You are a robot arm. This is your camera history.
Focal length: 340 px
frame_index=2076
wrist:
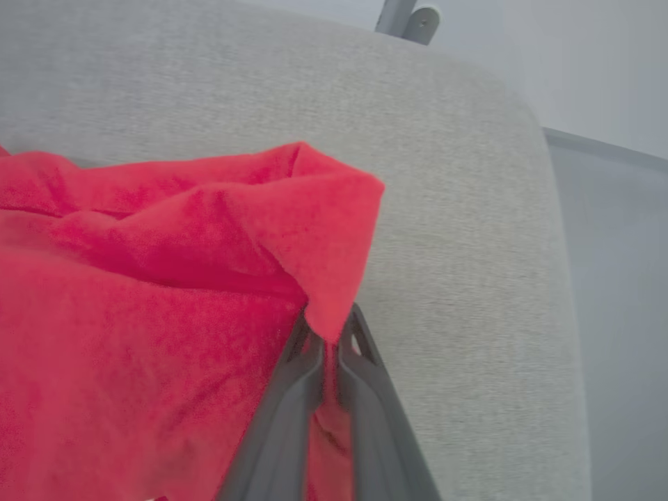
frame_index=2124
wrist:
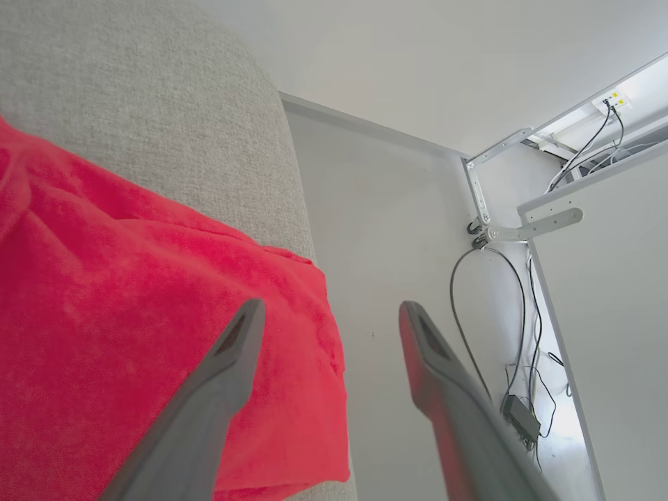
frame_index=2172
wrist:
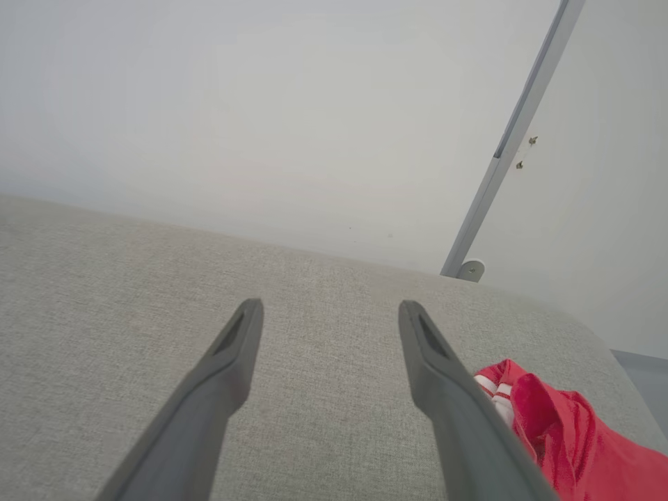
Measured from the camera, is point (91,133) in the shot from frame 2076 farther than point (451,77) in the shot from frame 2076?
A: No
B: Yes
A
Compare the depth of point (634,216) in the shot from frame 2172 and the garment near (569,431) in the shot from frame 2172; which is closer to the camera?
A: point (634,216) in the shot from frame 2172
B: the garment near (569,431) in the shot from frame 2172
B
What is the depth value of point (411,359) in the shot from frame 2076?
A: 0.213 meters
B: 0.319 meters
A
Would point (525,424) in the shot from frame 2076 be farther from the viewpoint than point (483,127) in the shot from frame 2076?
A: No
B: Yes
A
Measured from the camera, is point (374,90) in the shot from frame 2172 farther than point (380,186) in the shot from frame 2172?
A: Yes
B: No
B
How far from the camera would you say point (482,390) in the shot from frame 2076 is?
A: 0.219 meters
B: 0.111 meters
A
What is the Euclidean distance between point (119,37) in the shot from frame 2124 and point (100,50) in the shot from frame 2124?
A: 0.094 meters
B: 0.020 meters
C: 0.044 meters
B
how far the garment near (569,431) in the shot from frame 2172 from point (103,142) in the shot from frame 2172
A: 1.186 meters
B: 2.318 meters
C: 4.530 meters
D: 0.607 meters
D
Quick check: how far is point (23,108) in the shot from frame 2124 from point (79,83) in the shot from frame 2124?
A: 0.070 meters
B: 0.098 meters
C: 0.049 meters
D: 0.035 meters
D
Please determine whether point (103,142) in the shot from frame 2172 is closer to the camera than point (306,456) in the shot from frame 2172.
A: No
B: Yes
A
